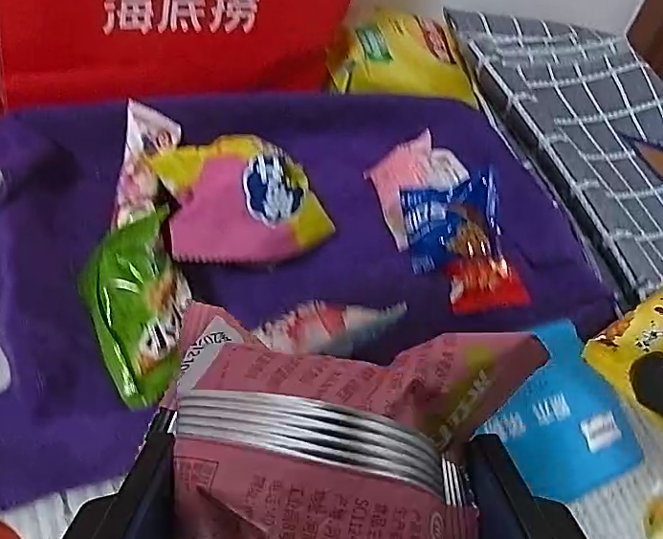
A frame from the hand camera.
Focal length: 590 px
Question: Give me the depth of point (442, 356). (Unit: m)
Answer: Estimated at 0.109m.

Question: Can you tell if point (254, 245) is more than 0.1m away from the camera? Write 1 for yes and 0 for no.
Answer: 1

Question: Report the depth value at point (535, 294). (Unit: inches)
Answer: Roughly 14.2in.

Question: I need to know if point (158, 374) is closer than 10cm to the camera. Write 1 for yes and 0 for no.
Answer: 0

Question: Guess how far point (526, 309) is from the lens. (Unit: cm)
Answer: Estimated at 35.2cm.

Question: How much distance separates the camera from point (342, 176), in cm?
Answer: About 39.2cm.

